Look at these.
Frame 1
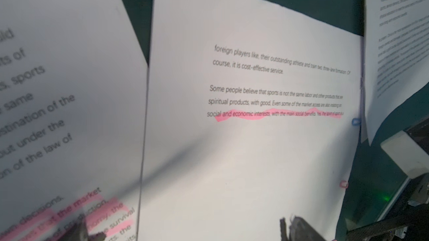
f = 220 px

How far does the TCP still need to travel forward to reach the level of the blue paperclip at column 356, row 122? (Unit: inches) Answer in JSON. {"answer_in": 4.3}
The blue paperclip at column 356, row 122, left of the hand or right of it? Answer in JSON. {"answer": "right"}
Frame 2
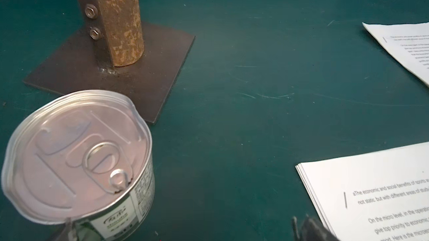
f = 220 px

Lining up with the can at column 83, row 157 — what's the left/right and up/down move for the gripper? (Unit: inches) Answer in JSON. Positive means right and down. {"right_in": -2.2, "down_in": -0.4}
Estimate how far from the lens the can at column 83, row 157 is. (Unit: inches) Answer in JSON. {"answer_in": 4.6}
